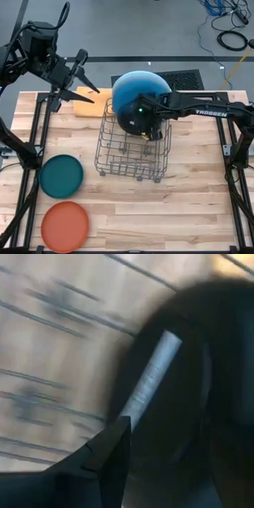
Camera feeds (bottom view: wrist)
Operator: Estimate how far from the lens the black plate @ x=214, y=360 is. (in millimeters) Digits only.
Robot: 132
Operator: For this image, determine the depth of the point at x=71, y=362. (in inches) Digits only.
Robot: 10.3
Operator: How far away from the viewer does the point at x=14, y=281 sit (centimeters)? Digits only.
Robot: 24.3
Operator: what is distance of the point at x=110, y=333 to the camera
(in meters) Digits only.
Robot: 0.270
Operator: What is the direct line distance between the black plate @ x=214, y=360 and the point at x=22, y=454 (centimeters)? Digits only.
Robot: 22.3
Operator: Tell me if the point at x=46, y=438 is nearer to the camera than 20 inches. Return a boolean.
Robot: True
